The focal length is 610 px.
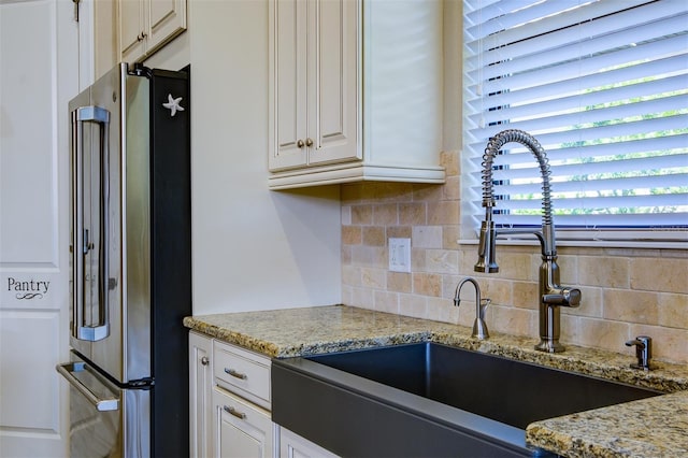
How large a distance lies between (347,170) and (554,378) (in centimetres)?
82

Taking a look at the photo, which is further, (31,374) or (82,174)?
(31,374)

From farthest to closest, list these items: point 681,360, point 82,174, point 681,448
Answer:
point 82,174 > point 681,360 > point 681,448

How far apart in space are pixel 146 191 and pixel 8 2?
164 cm

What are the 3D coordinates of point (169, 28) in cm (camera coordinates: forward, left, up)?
(223, 64, 73)

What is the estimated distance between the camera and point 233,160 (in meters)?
2.14

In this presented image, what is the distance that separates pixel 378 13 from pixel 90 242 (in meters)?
1.26

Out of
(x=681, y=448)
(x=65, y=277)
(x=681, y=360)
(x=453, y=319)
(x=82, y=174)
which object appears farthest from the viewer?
(x=65, y=277)

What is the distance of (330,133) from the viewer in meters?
1.87

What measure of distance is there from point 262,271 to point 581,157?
1.16 metres

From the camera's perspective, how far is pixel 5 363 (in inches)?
113

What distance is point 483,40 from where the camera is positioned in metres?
1.84

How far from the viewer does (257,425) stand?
1634mm

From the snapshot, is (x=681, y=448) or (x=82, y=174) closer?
(x=681, y=448)

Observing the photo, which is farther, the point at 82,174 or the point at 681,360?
the point at 82,174

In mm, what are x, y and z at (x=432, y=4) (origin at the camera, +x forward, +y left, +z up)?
(1932, -280, 707)

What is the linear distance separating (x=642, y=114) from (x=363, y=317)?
1051 millimetres

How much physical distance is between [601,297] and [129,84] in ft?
5.07

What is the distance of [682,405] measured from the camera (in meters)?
1.03

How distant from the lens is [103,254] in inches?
81.6

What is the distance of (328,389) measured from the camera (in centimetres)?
132

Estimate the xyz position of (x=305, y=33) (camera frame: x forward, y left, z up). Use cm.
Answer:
(198, 12, 63)

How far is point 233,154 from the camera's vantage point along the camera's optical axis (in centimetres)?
214
